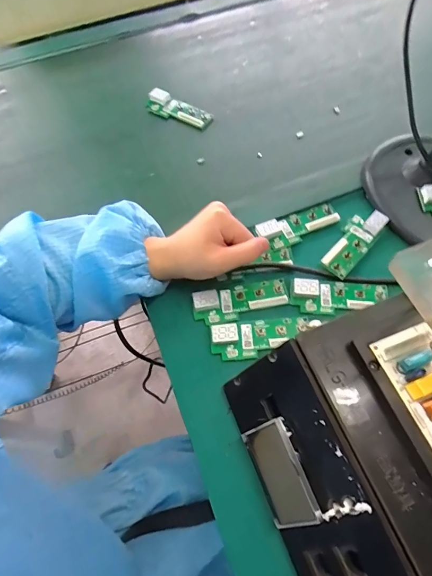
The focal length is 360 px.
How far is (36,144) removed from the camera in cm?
48.9

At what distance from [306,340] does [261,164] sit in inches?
11.04

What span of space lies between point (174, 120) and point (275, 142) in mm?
148

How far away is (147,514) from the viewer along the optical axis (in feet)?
1.30

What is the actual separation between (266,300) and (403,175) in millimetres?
228

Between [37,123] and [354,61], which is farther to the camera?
[354,61]

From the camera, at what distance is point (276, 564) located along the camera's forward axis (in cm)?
28.6

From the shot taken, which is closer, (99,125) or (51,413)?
(99,125)

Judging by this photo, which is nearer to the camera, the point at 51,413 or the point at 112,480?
the point at 112,480

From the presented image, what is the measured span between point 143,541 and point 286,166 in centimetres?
47.6

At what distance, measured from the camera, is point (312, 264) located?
395 mm

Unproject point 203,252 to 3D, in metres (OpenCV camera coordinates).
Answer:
(-0.011, -0.033, 0.333)

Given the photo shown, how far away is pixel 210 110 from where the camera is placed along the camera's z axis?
0.51 meters

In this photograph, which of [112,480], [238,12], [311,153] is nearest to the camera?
[112,480]

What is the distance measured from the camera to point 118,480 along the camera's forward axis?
0.43 metres

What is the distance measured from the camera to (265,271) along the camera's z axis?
394mm

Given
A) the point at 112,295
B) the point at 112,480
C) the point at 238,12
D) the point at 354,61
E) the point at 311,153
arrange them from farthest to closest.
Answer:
1. the point at 238,12
2. the point at 354,61
3. the point at 311,153
4. the point at 112,480
5. the point at 112,295

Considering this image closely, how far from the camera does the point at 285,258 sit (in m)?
0.40

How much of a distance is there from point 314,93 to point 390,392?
452 millimetres

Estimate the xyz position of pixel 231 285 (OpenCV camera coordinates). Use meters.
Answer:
(0.017, -0.003, 0.389)

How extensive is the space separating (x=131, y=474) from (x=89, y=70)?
579mm

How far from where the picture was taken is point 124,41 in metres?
0.59

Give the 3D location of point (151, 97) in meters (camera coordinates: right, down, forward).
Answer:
(-0.094, -0.277, 0.524)
